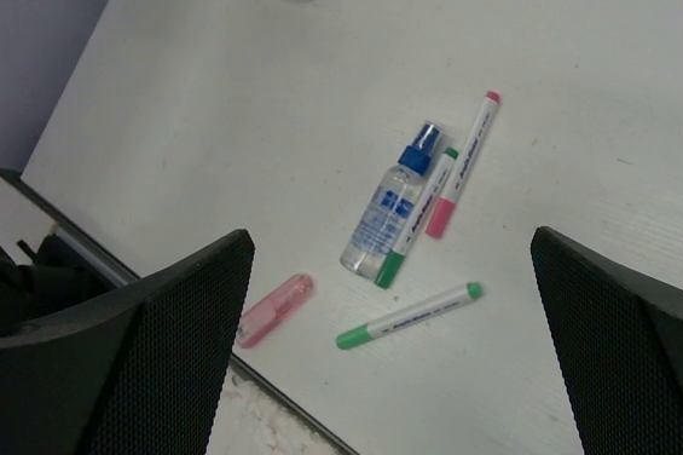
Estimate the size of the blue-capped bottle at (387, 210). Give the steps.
Physical span ≈ 12.9 cm
Opposite edges: (355, 272), (433, 124)
Apparent span = √((433 − 355)² + (272 − 124)²) = 167 px
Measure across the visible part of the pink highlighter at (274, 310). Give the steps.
Physical span ≈ 2.5 cm
Opposite edges: (264, 298), (283, 320)
Apparent span = √((283 − 264)² + (320 − 298)²) = 29 px
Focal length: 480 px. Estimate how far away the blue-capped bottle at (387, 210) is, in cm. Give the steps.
Distance from the camera = focal length × physical span / apparent span = 480 × 12.9 / 167 = 37.1 cm
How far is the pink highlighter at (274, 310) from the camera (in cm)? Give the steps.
Distance from the camera = focal length × physical span / apparent span = 480 × 2.5 / 29 = 41.4 cm
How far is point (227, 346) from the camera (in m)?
0.126
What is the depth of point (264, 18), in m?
0.515
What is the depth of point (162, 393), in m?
0.091
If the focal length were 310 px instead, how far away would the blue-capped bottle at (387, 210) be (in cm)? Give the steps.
Distance from the camera = focal length × physical span / apparent span = 310 × 12.9 / 167 = 23.9 cm
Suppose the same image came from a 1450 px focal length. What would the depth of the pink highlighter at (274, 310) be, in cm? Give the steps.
Distance from the camera = focal length × physical span / apparent span = 1450 × 2.5 / 29 = 125.0 cm
